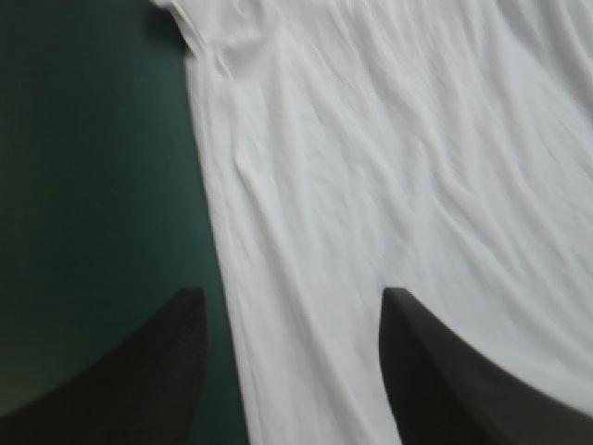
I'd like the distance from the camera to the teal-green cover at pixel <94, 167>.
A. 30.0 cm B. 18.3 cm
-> A. 30.0 cm
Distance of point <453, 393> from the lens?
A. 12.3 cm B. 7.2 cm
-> B. 7.2 cm
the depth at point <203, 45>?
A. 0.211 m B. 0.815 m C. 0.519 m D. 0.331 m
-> D. 0.331 m
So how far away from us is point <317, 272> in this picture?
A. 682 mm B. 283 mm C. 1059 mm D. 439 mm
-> B. 283 mm
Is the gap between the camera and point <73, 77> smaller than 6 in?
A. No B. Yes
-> A. No
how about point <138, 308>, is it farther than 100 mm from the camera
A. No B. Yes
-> B. Yes
